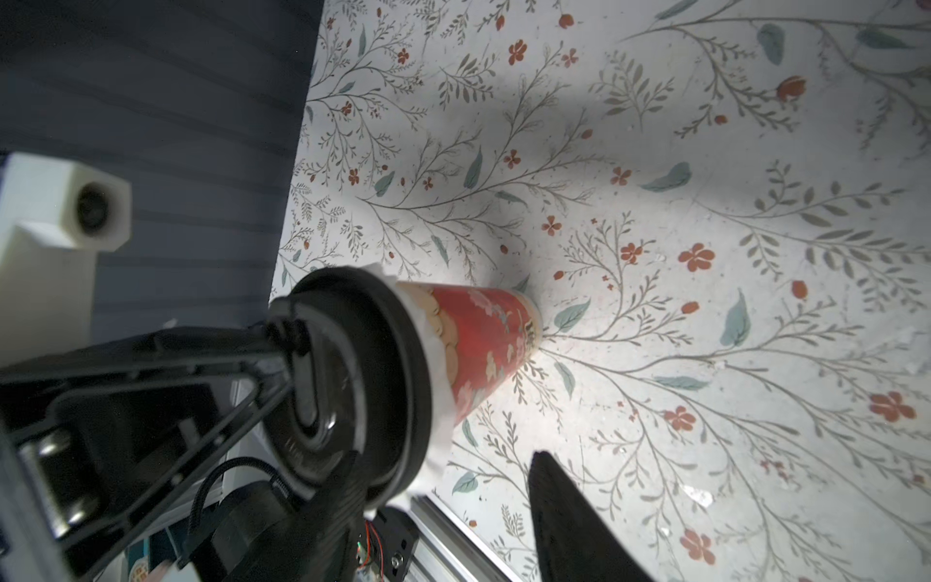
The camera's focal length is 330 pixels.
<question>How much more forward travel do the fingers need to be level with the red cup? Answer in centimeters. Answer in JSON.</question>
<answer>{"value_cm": 8.3}</answer>
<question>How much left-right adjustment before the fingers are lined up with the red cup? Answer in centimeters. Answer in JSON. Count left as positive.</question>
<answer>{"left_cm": -1.7}</answer>
